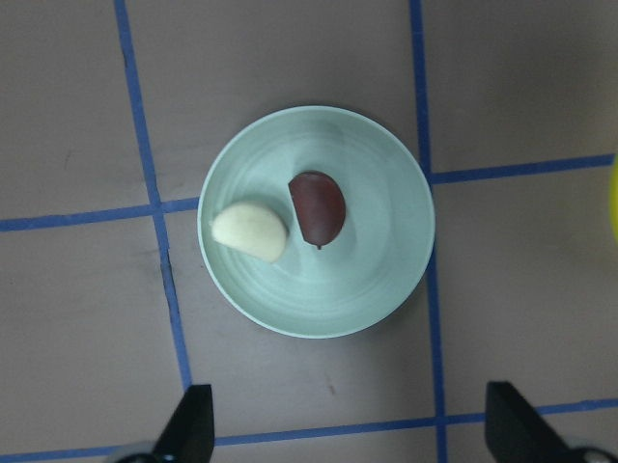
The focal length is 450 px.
What is the distance between the camera and point (482, 219)?
Options: 40.3 centimetres | 22.6 centimetres | 71.8 centimetres
40.3 centimetres

Camera distance of point (545, 105)?
Options: 169.9 centimetres | 38.3 centimetres | 80.7 centimetres | 357.6 centimetres
38.3 centimetres

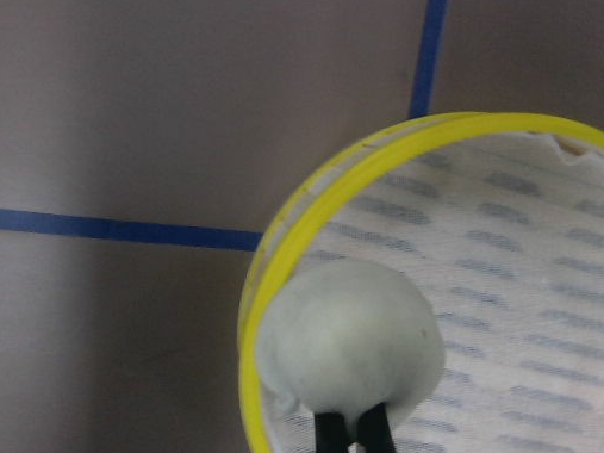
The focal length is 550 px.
What is the distance between the camera and point (290, 299)?
Options: 34.0 centimetres | 16.4 centimetres | 7.9 centimetres
16.4 centimetres

Camera distance of point (14, 279)?
Options: 203.8 centimetres | 26.9 centimetres | 52.8 centimetres | 103.7 centimetres
26.9 centimetres

